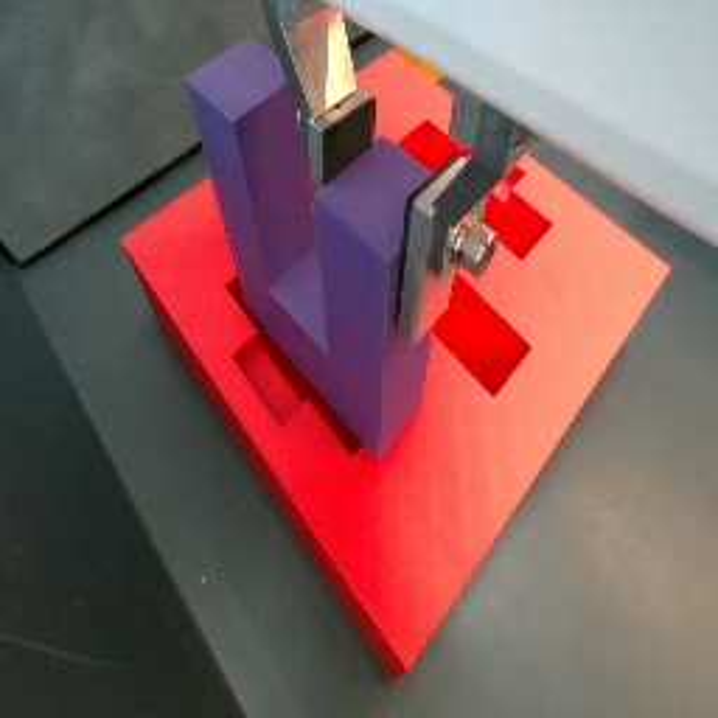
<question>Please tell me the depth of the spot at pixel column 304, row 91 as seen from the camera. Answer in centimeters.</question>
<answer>12.3 cm</answer>
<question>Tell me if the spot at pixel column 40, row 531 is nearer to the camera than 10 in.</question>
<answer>yes</answer>
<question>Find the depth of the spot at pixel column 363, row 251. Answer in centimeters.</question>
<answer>12.6 cm</answer>
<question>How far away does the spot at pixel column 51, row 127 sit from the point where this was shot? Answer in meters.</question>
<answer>0.313 m</answer>
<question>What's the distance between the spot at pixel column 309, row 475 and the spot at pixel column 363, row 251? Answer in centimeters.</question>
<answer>9.8 cm</answer>
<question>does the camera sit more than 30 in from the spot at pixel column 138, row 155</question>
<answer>no</answer>
